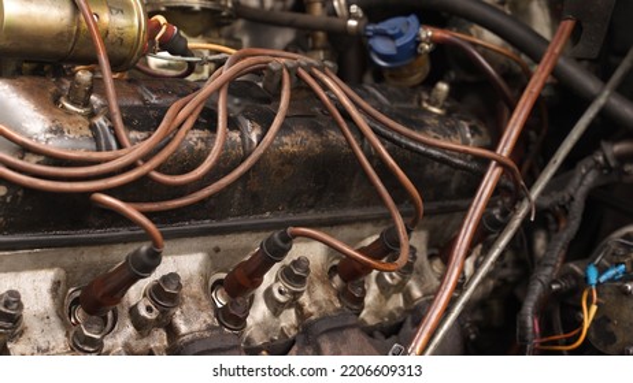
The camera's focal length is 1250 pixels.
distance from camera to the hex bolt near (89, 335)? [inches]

Approx. 43.7 in

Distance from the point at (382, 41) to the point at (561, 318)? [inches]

Approx. 14.4 in

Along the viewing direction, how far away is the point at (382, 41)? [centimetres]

Approx. 141.4 cm

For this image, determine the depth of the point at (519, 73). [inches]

Approx. 57.9 in

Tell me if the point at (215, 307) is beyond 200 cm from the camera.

No

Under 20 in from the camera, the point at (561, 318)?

No

